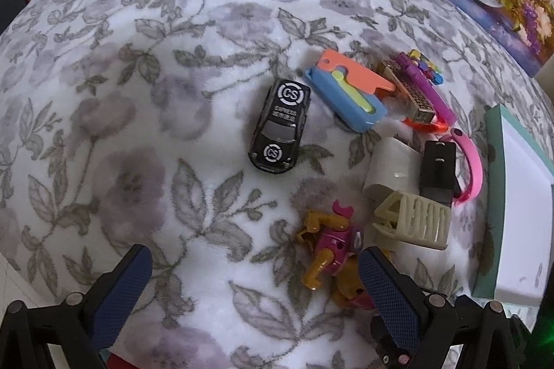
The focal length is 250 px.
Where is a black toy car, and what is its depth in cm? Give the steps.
Location: (279, 128)
Endpoints: (258, 120), (302, 131)
Size in pixels = √((302 − 258)² + (131 − 120)²) = 45 px
True size ≈ 2.9 cm
Depth = focal length × true size ÷ size in pixels = 250 × 2.9 ÷ 45 = 16.1 cm
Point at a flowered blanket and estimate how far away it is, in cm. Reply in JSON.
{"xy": [102, 128], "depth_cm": 17.5}
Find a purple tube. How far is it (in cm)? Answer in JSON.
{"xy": [404, 61], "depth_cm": 17.0}
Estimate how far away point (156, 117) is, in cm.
17.9
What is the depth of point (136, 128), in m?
0.18
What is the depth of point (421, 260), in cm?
15.9
